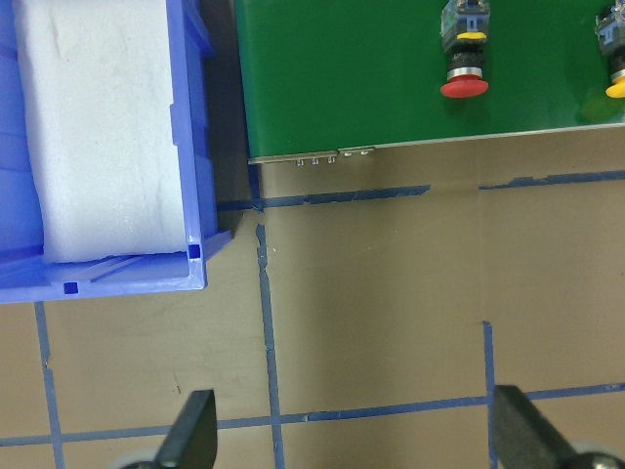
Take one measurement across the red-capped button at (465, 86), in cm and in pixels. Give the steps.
Actual size ≈ 3.8 cm
Edges: (442, 86), (488, 86)
Apparent size = 488 − 442 = 46 px
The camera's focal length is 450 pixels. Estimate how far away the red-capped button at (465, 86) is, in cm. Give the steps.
Depth = focal length × actual size / apparent size = 450 × 3.8 / 46 = 37.2 cm
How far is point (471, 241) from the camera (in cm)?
48.7
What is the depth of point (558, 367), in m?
0.503
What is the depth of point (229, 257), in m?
0.479
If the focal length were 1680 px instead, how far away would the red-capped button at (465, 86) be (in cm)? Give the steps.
Depth = focal length × actual size / apparent size = 1680 × 3.8 / 46 = 138.8 cm
